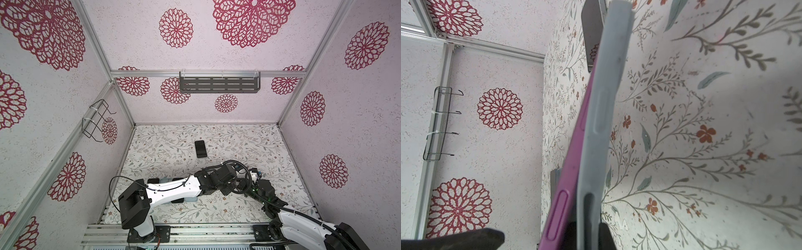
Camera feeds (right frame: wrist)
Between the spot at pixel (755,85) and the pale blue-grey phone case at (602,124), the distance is 111 mm.
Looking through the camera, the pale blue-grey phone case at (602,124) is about 76 mm away.
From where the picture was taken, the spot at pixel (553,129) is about 589 mm away.
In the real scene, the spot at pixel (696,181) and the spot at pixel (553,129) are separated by 488 mm, point to point.
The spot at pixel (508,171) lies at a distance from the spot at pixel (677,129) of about 718 mm.
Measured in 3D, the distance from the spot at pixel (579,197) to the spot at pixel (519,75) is 876 mm.
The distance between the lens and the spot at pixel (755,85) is 126 mm.
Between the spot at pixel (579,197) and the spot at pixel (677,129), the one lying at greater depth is the spot at pixel (677,129).
